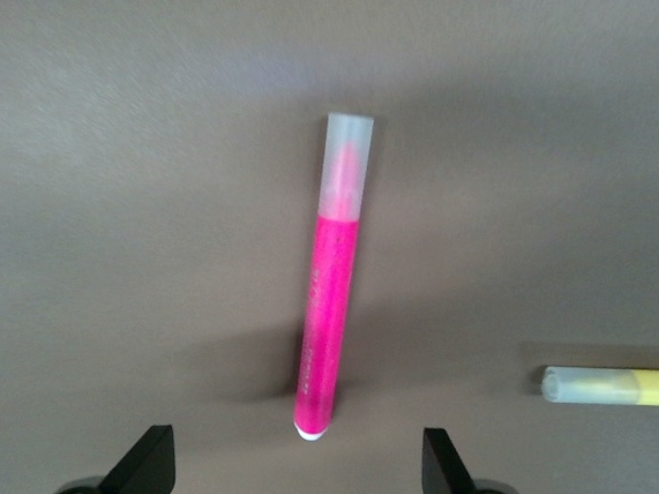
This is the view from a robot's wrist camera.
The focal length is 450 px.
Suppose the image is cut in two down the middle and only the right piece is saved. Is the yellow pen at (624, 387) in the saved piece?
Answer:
Yes
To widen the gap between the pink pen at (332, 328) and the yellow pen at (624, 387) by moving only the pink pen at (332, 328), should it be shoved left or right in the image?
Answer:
Left
